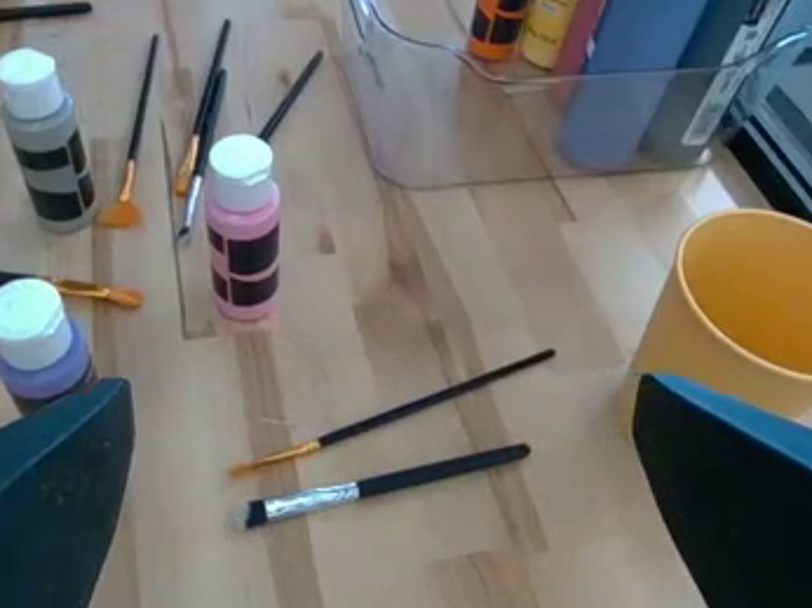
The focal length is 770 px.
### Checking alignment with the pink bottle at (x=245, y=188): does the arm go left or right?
Left, judging by the image.

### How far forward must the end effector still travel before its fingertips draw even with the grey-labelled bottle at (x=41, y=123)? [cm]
Roughly 26.8 centimeters ahead of the tips.

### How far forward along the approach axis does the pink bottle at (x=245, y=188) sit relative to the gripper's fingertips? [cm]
21.5 centimeters.

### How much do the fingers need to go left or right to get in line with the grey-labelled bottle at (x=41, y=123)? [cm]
About 14.8 centimeters to the left, I think.

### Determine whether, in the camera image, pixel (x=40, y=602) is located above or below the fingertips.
In the camera image, pixel (x=40, y=602) is below the fingertips.

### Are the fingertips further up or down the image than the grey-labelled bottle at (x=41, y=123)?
The fingertips are further down in the image.

